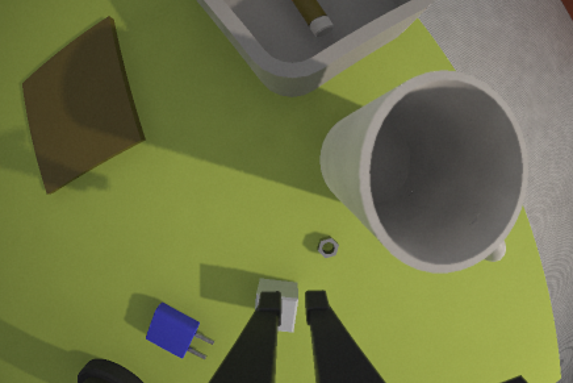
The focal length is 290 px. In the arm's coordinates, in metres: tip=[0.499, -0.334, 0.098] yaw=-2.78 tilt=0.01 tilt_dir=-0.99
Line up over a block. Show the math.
Block: pixel (287, 300)
Going straight down, the gripper lands at: (292, 240)
Gap right in the picture ~ -0.004 m
Gap up in the picture ~ -0.033 m
Picture right, in the arm's axes = (cos(yaw), sin(yaw)) = (cos(-2.78), sin(-2.78)) = (-0.935, -0.354)
Picture up, in the arm's axes = (-sin(yaw), cos(yaw)) = (0.354, -0.935)
Move = gap right * picture right + gap up * picture up = -0.004 * (-0.935, -0.354) + (-0.033) * (0.354, -0.935) = (-0.008, 0.032) m
Target = tip + move = (0.499, -0.334) + (-0.008, 0.032) = (0.491, -0.302) m
Length of the move = sqrt((-0.008)**2 + 0.032**2) = 0.033 m
Already lined up (within 0.02 m)? 0.033 >= 0.02, so no
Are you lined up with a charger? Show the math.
Charger: pixel (175, 332)
Going straight down, the gripper lands at: (292, 240)
Gap right in the picture ~ -0.091 m
Gap up in the picture ~ -0.069 m
Picture right, in the arm's axes = (cos(yaw), sin(yaw)) = (cos(-2.78), sin(-2.78)) = (-0.935, -0.354)
Picture up, in the arm's axes = (-sin(yaw), cos(yaw)) = (0.354, -0.935)
Move = gap right * picture right + gap up * picture up = -0.091 * (-0.935, -0.354) + (-0.069) * (0.354, -0.935) = (0.061, 0.097) m
Target = tip + move = (0.499, -0.334) + (0.061, 0.097) = (0.560, -0.237) m
Length of the move = sqrt(0.061**2 + 0.097**2) = 0.115 m
Lined up (within 0.02 m)? 0.115 >= 0.02, so no
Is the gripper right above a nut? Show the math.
Nut: pixel (330, 252)
Going straight down, the gripper lands at: (292, 240)
Gap right in the picture ~ 0.027 m
Gap up in the picture ~ -0.009 m
Picture right, in the arm's axes = (cos(yaw), sin(yaw)) = (cos(-2.78), sin(-2.78)) = (-0.935, -0.354)
Picture up, in the arm's axes = (-sin(yaw), cos(yaw)) = (0.354, -0.935)
Move = gap right * picture right + gap up * picture up = 0.027 * (-0.935, -0.354) + (-0.009) * (0.354, -0.935) = (-0.028, -0.001) m
Target = tip + move = (0.499, -0.334) + (-0.028, -0.001) = (0.471, -0.335) m
Length of the move = sqrt((-0.028)**2 + (-0.001)**2) = 0.028 m
Lined up (within 0.02 m)? 0.028 >= 0.02, so no
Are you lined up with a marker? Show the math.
Marker: pixel (304, 0)
Going straight down, the gripper lands at: (292, 240)
Gap right in the picture ~ 0.012 m
Gap up in the picture ~ 0.160 m
Picture right, in the arm's axes = (cos(yaw), sin(yaw)) = (cos(-2.78), sin(-2.78)) = (-0.935, -0.354)
Picture up, in the arm's axes = (-sin(yaw), cos(yaw)) = (0.354, -0.935)
Move = gap right * picture right + gap up * picture up = 0.012 * (-0.935, -0.354) + 0.160 * (0.354, -0.935) = (0.045, -0.154) m
Target = tip + move = (0.499, -0.334) + (0.045, -0.154) = (0.544, -0.488) m
Length of the move = sqrt(0.045**2 + (-0.154)**2) = 0.160 m
Lined up (within 0.02 m)? 0.160 >= 0.02, so no
